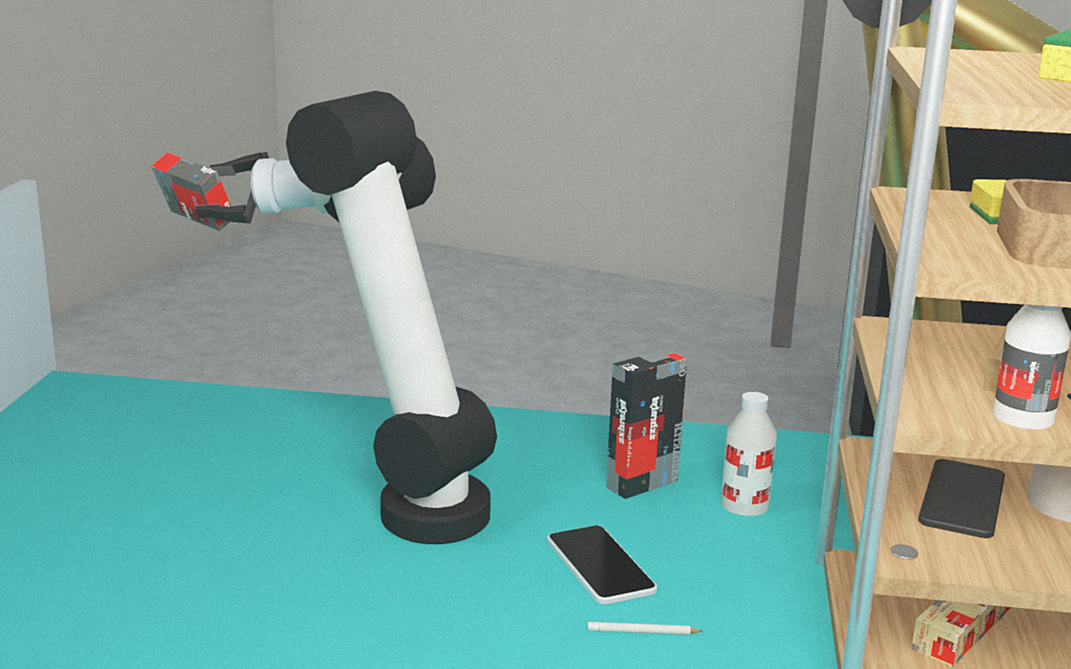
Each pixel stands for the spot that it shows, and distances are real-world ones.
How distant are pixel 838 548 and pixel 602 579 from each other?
293 mm

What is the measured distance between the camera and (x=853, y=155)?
4010 millimetres

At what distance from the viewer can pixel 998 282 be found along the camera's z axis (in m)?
1.05

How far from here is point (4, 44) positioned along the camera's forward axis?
3585 millimetres

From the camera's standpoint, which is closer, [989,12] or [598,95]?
[989,12]

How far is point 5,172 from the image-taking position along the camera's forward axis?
12.029 ft

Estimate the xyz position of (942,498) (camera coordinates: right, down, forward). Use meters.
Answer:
(0.396, 0.160, 1.278)

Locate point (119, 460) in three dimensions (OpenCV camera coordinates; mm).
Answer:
(-527, 159, 1663)

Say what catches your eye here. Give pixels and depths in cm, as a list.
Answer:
- box (190,188): 157.2 cm
- phone (602,564): 144.5 cm

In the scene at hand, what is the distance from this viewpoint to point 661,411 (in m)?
1.59

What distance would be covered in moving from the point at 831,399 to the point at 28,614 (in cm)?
254.5

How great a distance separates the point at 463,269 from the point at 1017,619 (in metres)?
3.23

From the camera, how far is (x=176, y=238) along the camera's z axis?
14.455ft

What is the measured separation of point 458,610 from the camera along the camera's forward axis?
1368 mm

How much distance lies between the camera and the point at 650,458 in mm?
1610

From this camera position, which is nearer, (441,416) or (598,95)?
(441,416)

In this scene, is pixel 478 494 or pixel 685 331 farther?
pixel 685 331

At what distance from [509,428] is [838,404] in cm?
52.7
